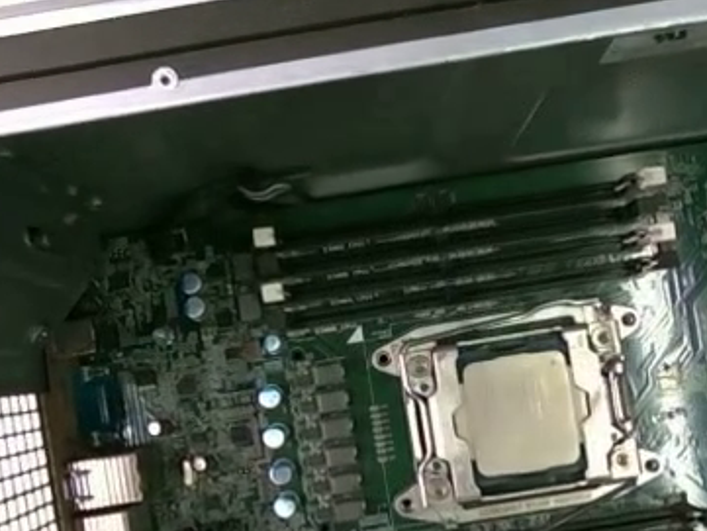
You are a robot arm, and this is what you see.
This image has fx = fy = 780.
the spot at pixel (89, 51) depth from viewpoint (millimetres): 154
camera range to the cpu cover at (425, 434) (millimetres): 284
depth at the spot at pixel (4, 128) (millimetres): 154
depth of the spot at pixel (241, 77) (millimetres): 153
